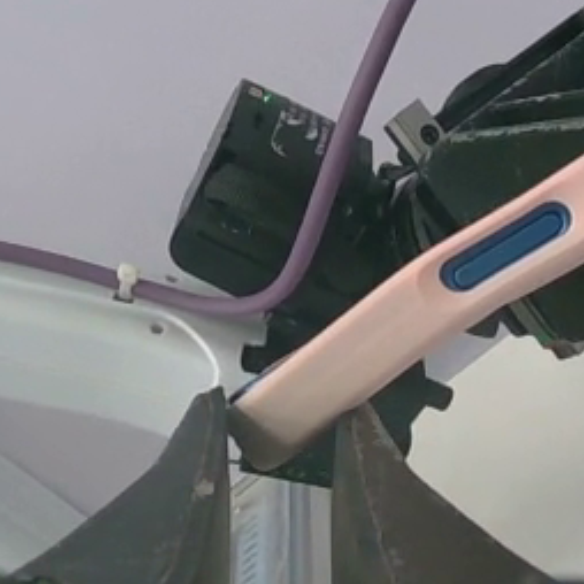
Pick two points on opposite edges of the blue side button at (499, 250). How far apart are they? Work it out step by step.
Physical size ≈ 2.0 cm
Edge pixels: (444, 284), (566, 211)
Size in pixels = sqrt((566 - 444)^2 + (284 - 211)^2) = 142 px
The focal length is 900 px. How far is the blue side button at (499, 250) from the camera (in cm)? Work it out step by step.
Distance from the camera = focal length * physical size / size in pixels = 900 * 2.0 / 142 = 12.7 cm
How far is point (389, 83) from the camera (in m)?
0.644
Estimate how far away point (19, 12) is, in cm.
62.0
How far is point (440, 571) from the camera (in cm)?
7.8
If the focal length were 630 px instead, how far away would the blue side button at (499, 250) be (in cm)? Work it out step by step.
Distance from the camera = focal length * physical size / size in pixels = 630 * 2.0 / 142 = 8.9 cm
